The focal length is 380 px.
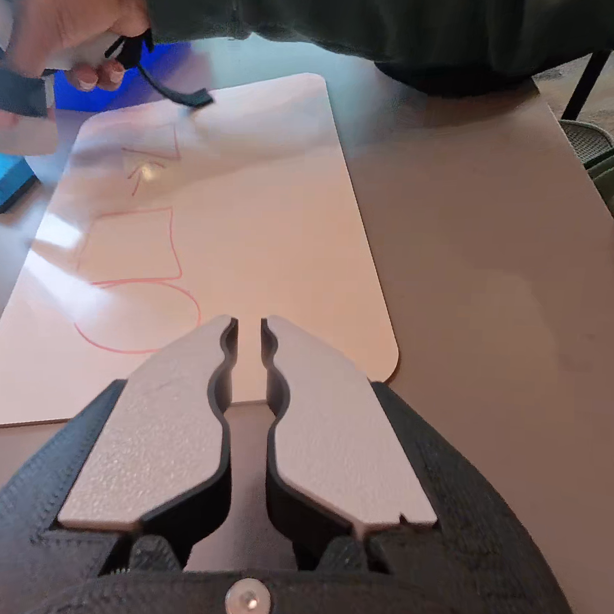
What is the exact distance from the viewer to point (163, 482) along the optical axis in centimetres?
6.3

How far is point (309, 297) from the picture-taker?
21.4 centimetres

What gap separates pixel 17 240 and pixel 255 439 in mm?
242

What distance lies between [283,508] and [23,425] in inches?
6.90

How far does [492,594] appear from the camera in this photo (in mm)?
56

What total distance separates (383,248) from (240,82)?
0.258 m

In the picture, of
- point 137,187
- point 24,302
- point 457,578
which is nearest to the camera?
point 457,578

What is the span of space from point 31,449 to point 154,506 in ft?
0.507

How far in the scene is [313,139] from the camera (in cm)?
31.0

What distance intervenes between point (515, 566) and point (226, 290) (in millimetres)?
186

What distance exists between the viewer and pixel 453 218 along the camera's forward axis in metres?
0.248

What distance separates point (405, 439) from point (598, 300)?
174mm

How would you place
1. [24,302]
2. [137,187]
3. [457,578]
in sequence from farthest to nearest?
[137,187] → [24,302] → [457,578]

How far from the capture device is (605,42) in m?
0.289

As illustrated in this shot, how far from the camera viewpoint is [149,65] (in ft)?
1.379

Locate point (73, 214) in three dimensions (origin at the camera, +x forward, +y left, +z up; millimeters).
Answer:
(272, 180, 70)

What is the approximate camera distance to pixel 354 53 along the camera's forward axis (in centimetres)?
29.8

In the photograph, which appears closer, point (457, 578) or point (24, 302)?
point (457, 578)

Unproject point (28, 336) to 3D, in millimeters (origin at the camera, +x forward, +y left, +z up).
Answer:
(203, 169, -18)

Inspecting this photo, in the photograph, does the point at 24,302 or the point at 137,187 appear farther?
the point at 137,187

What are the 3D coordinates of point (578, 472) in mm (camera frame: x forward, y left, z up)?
(157, -102, -65)

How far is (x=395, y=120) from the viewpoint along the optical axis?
0.319m
